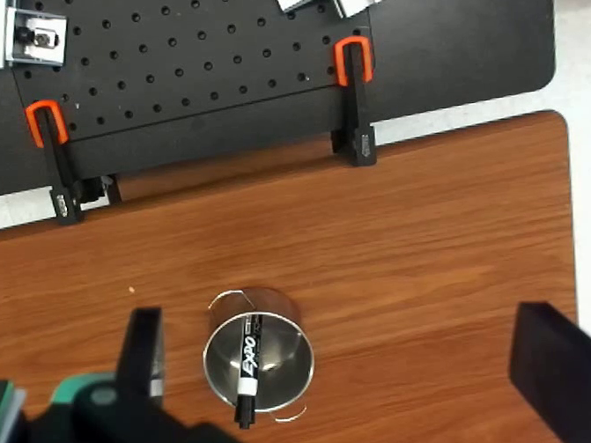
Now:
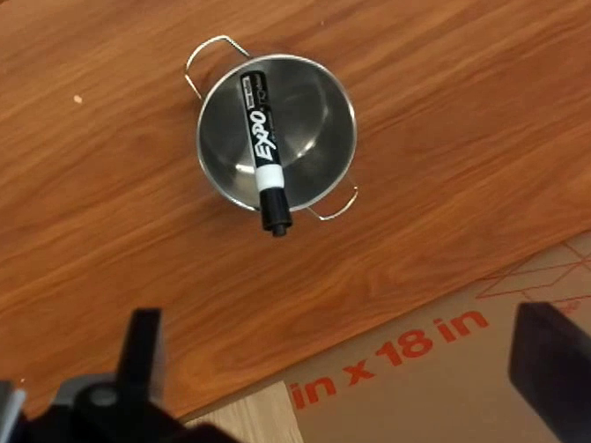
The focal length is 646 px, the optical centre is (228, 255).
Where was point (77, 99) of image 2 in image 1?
[131, 289]
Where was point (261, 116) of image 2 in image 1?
[252, 341]
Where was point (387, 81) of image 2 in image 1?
[347, 330]
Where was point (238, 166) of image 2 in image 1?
[229, 361]
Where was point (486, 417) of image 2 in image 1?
out of view
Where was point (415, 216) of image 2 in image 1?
[348, 424]
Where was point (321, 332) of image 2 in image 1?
out of view
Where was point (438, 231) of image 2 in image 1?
[362, 439]
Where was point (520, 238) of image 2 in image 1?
out of view
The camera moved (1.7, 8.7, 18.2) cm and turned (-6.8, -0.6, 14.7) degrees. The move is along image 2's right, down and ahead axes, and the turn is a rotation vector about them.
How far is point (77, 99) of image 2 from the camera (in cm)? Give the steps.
Match in image 1: (131, 289)
Lens distortion: small
Corrected for the turn = (131, 289) rotated by (6.8, 0.6, -14.7) degrees = (140, 236)
Parallax in y = 236 - 99 = 137 px
Pixels from centre = 236 - 255 = -19 px
Depth = (focal length × move down - pixels from centre × move ahead) / parallax = (646 × 8.7 - (-19) × 18.2) / 137 = (5620.2 - (-345.8)) / 137 = 5966 / 137 = 43.5 cm
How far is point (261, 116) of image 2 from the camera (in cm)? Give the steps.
Match in image 1: (252, 341)
Lens distortion: small
Corrected for the turn = (252, 341) rotated by (6.8, 0.6, -14.7) degrees = (270, 255)
Parallax in y = 255 - 116 = 139 px
Pixels from centre = 255 - 255 = 0 px
Depth = (focal length × move down - pixels from centre × move ahead) / parallax = (646 × 8.7 - 0 × 18.2) / 139 = (5620.2 - 0) / 139 = 5620.2 / 139 = 40.4 cm
